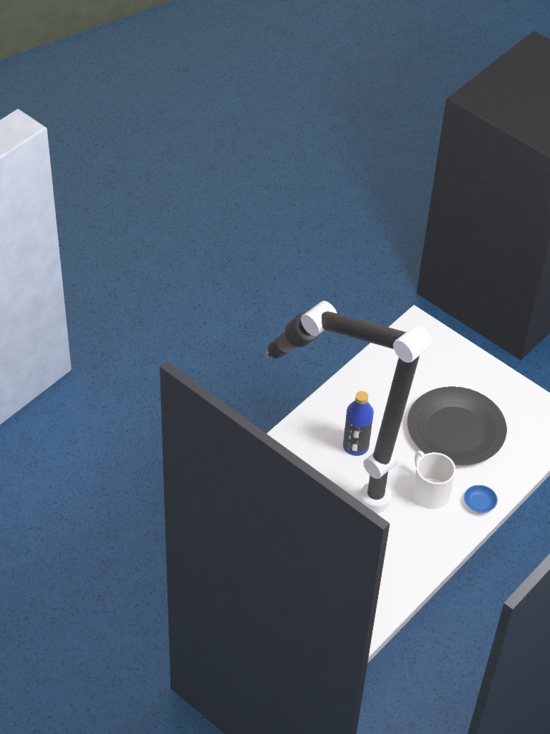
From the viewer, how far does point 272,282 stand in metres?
5.259

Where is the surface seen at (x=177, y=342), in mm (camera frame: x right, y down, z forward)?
(-317, -80, 5073)

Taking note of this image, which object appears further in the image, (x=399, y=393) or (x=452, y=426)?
(x=452, y=426)

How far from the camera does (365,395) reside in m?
3.649

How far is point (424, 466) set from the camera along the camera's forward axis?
3.690 metres

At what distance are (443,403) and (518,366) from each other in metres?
1.239

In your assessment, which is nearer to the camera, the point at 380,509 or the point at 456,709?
the point at 380,509

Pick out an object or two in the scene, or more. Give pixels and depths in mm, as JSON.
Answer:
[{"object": "plate", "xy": [457, 424], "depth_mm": 3841}, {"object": "bottle", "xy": [358, 425], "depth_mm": 3682}]

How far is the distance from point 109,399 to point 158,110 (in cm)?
138.1

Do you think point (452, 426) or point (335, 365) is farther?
point (335, 365)

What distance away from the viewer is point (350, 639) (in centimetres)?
335.0

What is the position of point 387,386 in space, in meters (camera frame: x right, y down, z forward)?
(0.280, 0.049, 3.916)

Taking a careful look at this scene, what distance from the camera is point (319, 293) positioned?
5.233 m

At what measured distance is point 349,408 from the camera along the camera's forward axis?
3.683 meters

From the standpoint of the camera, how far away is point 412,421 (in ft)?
12.550

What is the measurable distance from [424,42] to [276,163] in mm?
918

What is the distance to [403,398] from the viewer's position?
131.34 inches

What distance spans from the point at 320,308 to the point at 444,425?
0.635m
